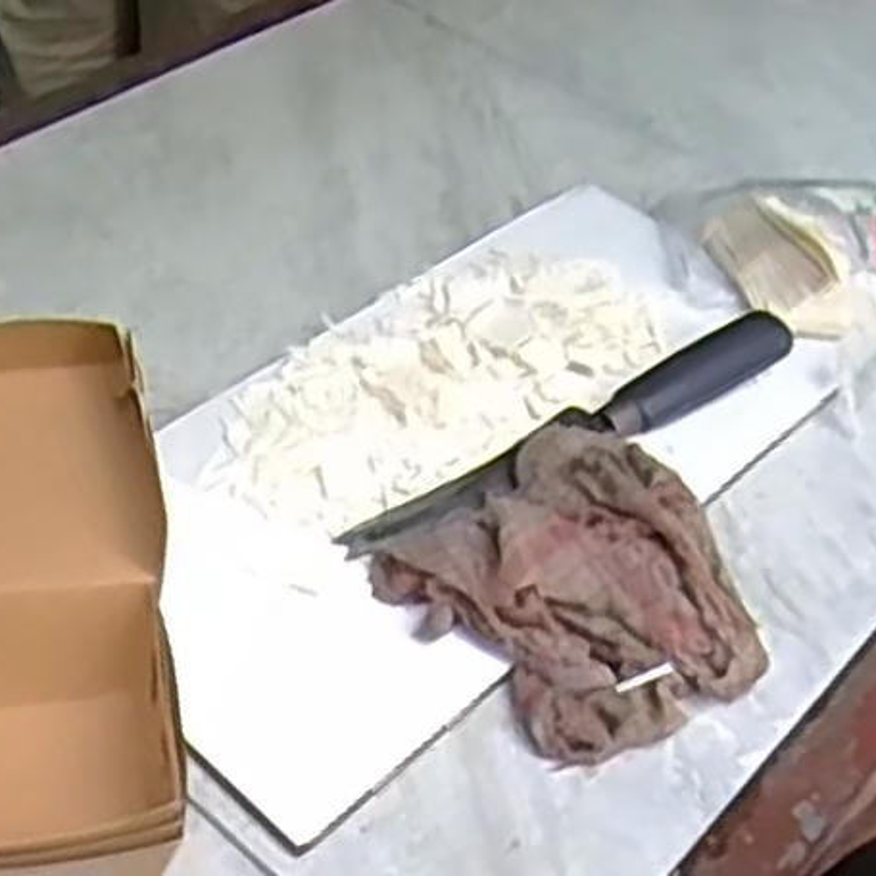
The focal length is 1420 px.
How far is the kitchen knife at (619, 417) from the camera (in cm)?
61.3
